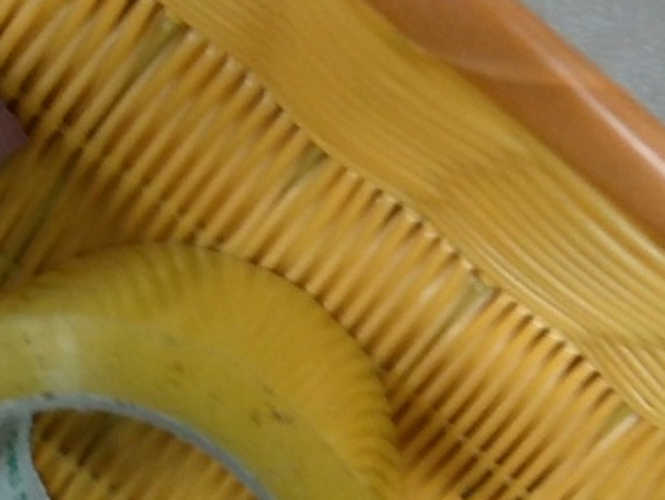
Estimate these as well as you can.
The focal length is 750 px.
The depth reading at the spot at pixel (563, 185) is 10 centimetres.
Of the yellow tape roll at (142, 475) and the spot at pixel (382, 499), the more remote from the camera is the yellow tape roll at (142, 475).
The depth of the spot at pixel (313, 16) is 11 centimetres.
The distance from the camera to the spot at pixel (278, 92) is 15 centimetres.
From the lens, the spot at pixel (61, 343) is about 12 centimetres away.
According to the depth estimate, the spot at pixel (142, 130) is 16 centimetres from the camera.
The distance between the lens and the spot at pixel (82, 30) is 16 centimetres.
